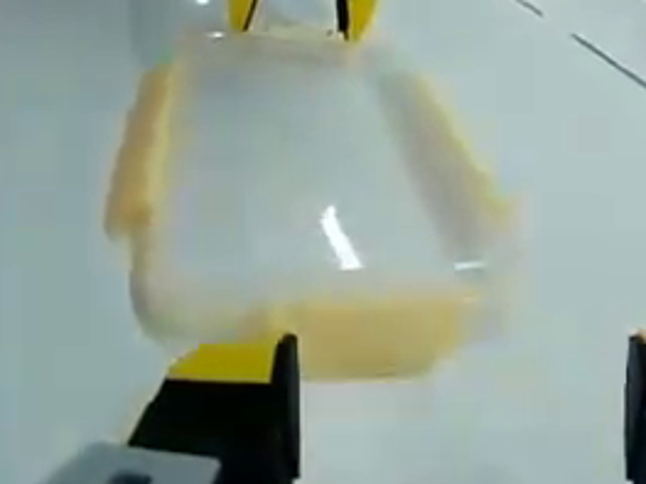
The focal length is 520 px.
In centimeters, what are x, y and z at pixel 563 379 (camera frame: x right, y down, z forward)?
(8.1, 5.3, 16.7)

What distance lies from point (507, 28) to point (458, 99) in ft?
0.681

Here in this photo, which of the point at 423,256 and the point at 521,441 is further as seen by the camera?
the point at 423,256

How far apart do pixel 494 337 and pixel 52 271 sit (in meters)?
0.157

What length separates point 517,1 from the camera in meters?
0.555

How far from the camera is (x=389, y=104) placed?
287mm

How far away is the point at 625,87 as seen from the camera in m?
0.411

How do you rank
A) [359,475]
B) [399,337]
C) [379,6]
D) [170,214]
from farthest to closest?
[379,6] > [170,214] > [399,337] > [359,475]

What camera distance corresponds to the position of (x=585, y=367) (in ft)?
0.564

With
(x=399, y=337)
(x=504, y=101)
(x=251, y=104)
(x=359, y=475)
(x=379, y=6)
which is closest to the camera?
(x=359, y=475)

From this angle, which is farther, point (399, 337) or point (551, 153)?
point (551, 153)

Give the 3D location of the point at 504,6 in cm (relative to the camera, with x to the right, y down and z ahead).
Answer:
(20.5, -27.1, 52.7)

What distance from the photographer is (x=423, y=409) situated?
15.5cm

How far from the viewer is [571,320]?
189 mm

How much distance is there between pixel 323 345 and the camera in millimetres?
166

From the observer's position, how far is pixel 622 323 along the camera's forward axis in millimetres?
190

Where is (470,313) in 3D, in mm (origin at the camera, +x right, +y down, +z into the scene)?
(53, 27, 186)

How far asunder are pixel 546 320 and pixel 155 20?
11.45 inches

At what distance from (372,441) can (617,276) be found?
0.143 m

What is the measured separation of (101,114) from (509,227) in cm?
19.9

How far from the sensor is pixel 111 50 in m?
0.274

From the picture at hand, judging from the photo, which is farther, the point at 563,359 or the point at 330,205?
the point at 330,205

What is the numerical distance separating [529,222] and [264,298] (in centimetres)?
13.2
